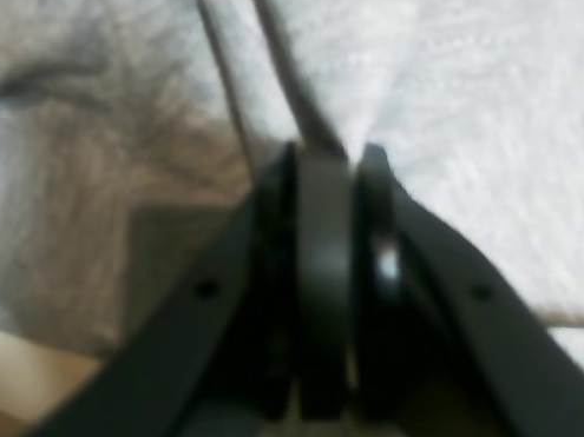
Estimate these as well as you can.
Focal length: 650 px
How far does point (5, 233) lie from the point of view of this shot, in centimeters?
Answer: Approximately 14.1 cm.
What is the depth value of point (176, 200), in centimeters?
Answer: It's roughly 13.7 cm from the lens.
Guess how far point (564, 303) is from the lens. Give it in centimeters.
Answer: It's roughly 13.2 cm from the lens.
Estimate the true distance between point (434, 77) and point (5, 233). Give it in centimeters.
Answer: Approximately 9.5 cm.
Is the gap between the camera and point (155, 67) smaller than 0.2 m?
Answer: Yep
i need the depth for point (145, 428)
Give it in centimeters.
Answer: Roughly 6.4 cm from the viewpoint.
